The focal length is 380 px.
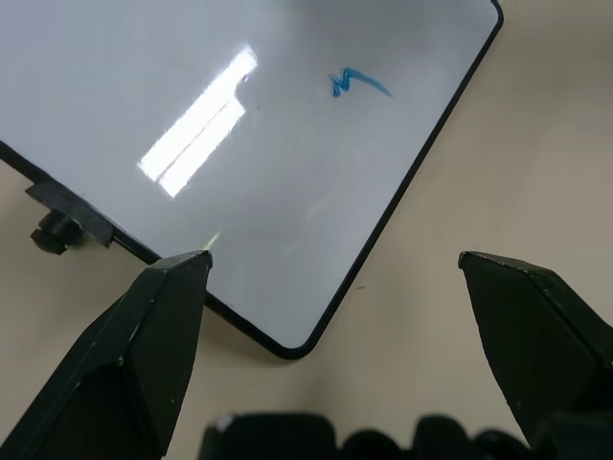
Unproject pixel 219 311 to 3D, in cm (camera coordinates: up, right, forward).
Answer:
(-3.2, -3.5, 15.5)

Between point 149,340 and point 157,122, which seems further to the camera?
point 157,122

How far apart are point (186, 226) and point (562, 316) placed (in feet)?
0.432

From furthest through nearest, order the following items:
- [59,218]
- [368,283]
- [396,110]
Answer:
[396,110] > [368,283] > [59,218]

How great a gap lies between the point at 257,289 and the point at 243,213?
0.034 m

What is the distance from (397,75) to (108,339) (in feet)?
0.674

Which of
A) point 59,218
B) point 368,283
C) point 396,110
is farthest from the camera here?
point 396,110

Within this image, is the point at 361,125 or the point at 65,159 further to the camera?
the point at 361,125

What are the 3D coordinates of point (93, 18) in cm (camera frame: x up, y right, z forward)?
(8.8, -8.7, 15.4)

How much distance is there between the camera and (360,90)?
20.3cm

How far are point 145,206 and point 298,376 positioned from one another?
97mm

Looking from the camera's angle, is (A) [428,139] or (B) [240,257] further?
(A) [428,139]

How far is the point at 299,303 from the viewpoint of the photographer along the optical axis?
0.170 meters

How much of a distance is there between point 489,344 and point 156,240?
4.81 inches

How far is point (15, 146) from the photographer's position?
137mm

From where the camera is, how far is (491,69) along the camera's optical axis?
244mm

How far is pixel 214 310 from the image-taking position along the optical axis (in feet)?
0.509

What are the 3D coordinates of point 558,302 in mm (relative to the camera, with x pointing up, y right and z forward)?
(-13, 46, 68)

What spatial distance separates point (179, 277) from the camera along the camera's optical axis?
0.265 ft

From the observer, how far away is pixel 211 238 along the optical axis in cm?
15.9

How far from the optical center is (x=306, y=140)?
0.185m

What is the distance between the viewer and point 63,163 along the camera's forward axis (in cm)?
14.2

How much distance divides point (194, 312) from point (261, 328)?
7.2 cm
